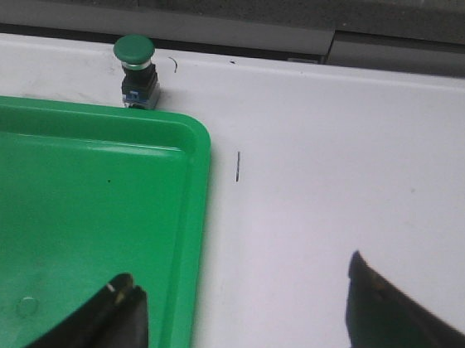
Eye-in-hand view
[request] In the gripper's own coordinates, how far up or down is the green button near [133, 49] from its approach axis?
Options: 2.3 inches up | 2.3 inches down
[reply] 2.3 inches up
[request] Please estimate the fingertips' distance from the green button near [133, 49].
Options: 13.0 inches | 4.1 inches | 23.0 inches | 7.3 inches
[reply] 13.0 inches
